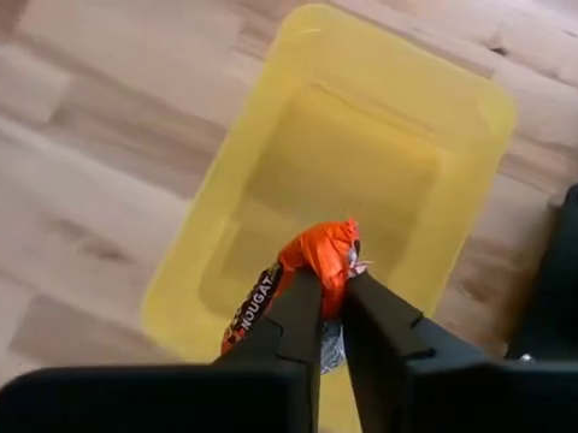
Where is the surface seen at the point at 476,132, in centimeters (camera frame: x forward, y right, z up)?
(25.8, 12.6, 5.6)

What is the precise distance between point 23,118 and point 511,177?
32.7cm

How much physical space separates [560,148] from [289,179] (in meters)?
0.184

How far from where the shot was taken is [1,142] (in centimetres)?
25.9

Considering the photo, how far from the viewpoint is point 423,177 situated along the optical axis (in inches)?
10.09

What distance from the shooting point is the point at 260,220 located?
255 mm

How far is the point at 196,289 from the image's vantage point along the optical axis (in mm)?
252

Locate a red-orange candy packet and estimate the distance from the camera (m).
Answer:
[316,257], 0.101 m

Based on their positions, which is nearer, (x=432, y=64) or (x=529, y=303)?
(x=432, y=64)

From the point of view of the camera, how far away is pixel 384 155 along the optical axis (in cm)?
25.7

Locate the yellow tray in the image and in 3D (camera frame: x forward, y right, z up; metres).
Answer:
[269,181], at (0.256, -0.013, 0.023)

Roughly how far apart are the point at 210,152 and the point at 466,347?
0.221 metres

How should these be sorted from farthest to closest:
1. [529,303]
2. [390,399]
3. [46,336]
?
[46,336] > [529,303] > [390,399]

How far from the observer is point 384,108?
0.851ft

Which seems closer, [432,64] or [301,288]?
[301,288]

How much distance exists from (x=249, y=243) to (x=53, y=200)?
13.1 cm

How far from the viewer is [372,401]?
0.243 ft

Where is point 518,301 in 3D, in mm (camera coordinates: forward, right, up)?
(250, 150, -56)

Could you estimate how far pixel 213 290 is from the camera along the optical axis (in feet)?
0.826
